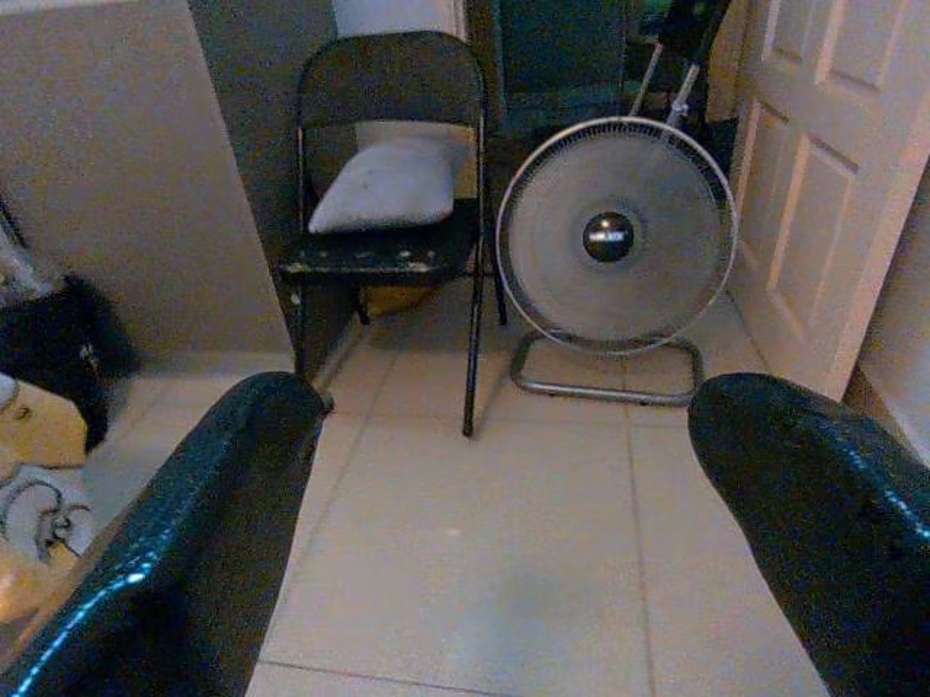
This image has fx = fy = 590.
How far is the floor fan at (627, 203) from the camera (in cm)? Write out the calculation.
Physical size ≈ 42.1 cm
Edges: (502, 203), (733, 203)
Apparent size = 733 - 502 = 231 px
Depth = focal length × physical size / apparent size = 590 × 42.1 / 231 = 107.5 cm
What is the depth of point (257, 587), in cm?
7.5
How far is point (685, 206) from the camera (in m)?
1.057
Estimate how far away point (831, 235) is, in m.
0.998
